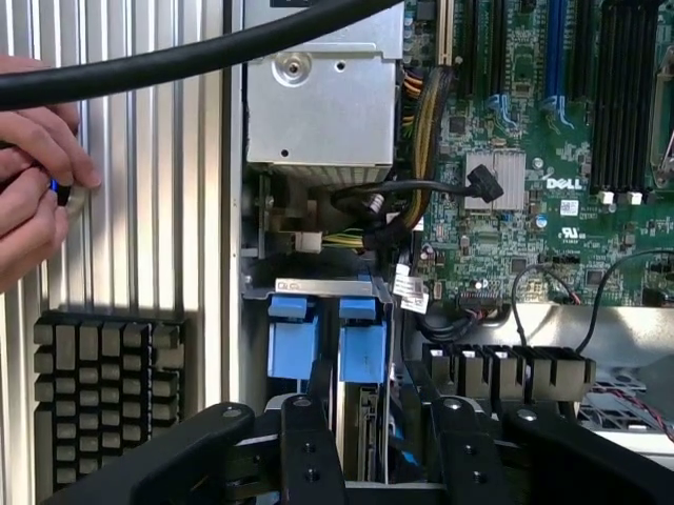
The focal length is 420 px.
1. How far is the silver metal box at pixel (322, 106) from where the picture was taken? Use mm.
approx. 173 millimeters
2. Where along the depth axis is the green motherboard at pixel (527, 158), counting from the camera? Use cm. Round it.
approx. 32 centimeters
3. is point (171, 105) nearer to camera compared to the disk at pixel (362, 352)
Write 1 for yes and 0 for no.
0
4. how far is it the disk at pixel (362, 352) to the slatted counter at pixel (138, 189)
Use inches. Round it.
approx. 10 inches
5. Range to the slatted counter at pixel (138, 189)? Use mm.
approx. 354 millimeters
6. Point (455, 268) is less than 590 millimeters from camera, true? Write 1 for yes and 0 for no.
1
